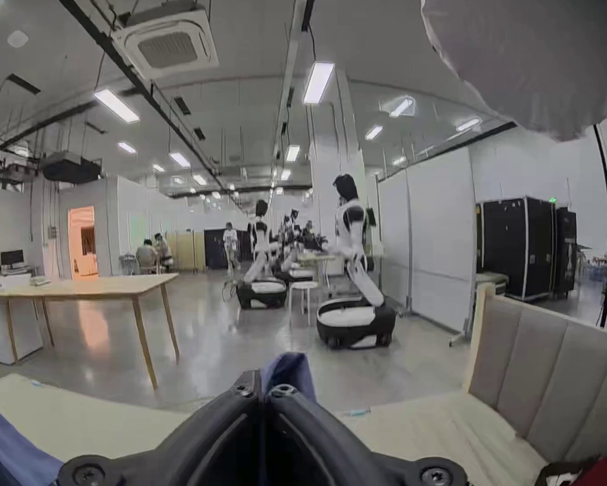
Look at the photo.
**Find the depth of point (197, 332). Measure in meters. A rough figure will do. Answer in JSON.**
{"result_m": 2.56}

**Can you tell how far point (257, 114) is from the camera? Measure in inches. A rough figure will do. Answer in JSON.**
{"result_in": 287}

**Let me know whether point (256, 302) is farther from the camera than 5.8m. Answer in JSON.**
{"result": false}

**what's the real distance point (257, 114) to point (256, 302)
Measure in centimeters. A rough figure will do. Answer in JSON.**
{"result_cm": 631}

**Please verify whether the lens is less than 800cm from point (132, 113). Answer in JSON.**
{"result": true}

